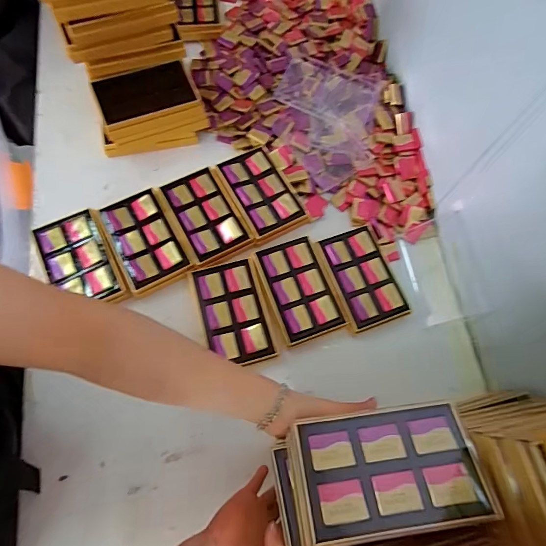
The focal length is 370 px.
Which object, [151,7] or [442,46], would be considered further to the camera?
[442,46]

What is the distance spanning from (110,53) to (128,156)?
0.17m

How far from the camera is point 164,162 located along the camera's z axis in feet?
2.32

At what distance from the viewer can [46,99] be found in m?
0.77

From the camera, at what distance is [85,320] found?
31.3 centimetres

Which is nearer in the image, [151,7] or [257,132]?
[151,7]

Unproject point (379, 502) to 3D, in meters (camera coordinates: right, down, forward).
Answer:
(0.094, 0.202, 0.331)

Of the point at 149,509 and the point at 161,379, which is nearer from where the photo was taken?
the point at 161,379

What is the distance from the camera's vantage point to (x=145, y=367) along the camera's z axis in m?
0.35

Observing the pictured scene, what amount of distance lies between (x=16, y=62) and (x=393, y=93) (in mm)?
912

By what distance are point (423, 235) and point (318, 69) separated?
15.31 inches

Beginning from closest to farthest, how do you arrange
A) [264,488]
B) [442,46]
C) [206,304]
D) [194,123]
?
[264,488], [206,304], [194,123], [442,46]

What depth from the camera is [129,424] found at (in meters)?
0.55

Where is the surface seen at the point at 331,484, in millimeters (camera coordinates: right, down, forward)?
(53, 193, 341)

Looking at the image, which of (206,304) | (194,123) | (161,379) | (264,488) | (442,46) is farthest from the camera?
(442,46)

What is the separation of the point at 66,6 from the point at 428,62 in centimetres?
67.2

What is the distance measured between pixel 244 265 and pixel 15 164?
1.920 feet

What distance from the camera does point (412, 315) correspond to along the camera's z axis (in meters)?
0.64

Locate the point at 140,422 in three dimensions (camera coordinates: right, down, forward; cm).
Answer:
(-19.7, 22.1, 55.6)

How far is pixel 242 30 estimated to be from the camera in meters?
0.83

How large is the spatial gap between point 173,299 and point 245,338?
0.13 m

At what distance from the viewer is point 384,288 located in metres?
0.61

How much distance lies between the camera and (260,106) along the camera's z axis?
0.74 m
